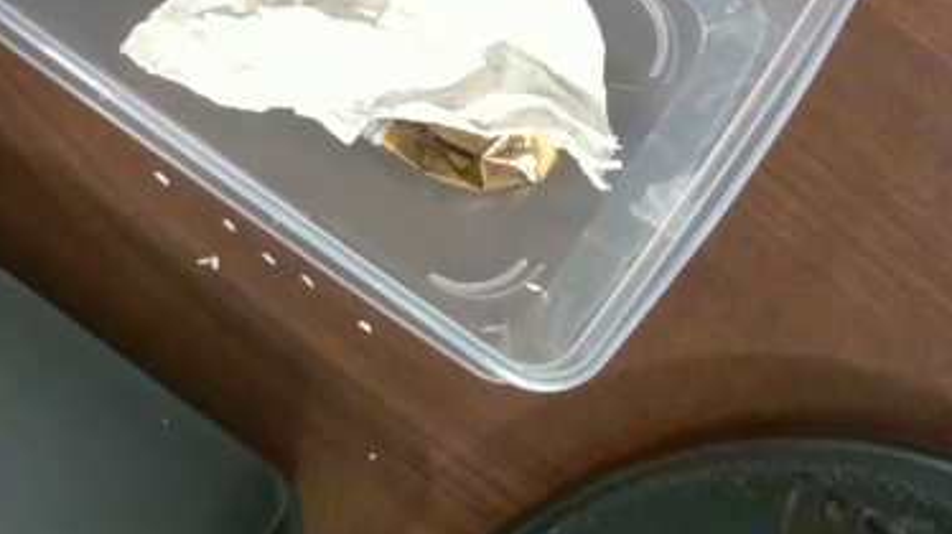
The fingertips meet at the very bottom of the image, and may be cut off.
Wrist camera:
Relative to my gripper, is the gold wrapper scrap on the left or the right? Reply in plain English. Hmm, right.
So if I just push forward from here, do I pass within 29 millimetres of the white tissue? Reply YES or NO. YES
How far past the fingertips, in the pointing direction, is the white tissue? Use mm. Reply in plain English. Estimated 227 millimetres.
